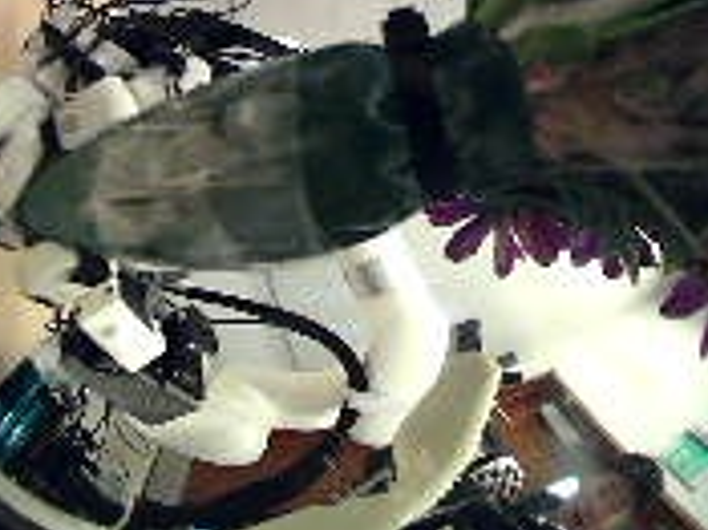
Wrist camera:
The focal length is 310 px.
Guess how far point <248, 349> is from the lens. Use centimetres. about 148 cm
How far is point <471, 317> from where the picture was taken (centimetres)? about 121 cm
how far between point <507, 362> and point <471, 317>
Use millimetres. about 326 mm
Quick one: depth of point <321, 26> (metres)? about 0.85 m
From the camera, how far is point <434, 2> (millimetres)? about 797 mm
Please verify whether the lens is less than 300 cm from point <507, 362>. yes
